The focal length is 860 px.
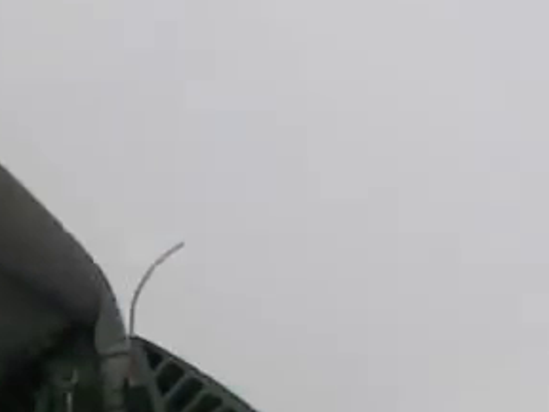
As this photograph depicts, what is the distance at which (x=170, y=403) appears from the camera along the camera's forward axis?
11.0 centimetres

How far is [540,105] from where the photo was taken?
29.8 cm

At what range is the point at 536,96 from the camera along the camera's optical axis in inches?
11.74

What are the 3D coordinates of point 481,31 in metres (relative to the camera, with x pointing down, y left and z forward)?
(-0.059, -0.069, 0.301)

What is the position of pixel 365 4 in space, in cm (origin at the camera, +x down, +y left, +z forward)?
(-7.0, -3.1, 30.3)

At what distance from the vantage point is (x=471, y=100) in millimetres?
298

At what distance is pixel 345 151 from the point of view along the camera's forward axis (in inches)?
11.67

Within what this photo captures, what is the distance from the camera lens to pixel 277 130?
29.8 centimetres

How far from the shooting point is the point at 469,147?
29.6 cm

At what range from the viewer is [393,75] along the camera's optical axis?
0.300 m

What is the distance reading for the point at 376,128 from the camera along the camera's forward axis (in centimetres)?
29.7

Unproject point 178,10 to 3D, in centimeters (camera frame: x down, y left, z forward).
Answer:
(-7.0, 3.4, 30.3)
